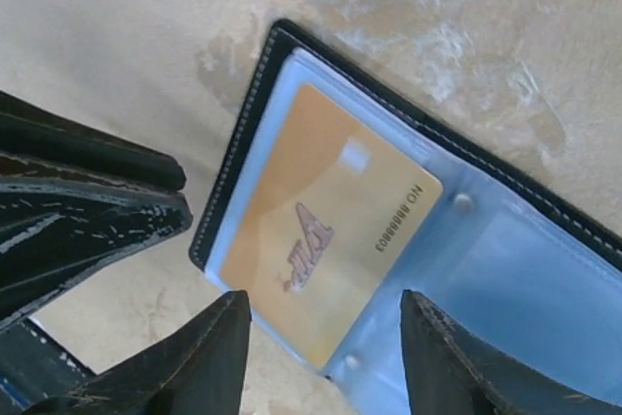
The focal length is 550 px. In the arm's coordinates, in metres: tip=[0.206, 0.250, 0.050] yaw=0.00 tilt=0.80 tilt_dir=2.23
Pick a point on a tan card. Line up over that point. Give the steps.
Tan card: at (338, 202)
Spot straight below the gripper: (373, 272)
Offset right in the image ≈ -0.011 m
Offset up in the image ≈ 0.022 m
Image right, in the arm's axes = (cos(yaw), sin(yaw)) = (cos(0.00), sin(0.00)) = (1.000, 0.000)
Image up, in the arm's axes = (-sin(yaw), cos(yaw)) = (0.000, 1.000)
Move = offset right · image right + offset up · image up = -0.011 · (1.000, 0.000) + 0.022 · (0.000, 1.000) = (-0.011, 0.022) m
New position = tip + move = (0.206, 0.250) + (-0.011, 0.022) = (0.195, 0.272) m
Length of the move = √((-0.011)² + 0.022²) = 0.025 m
Lined up to begin with (within 0.02 m)? 0.025 ≥ 0.02, so no
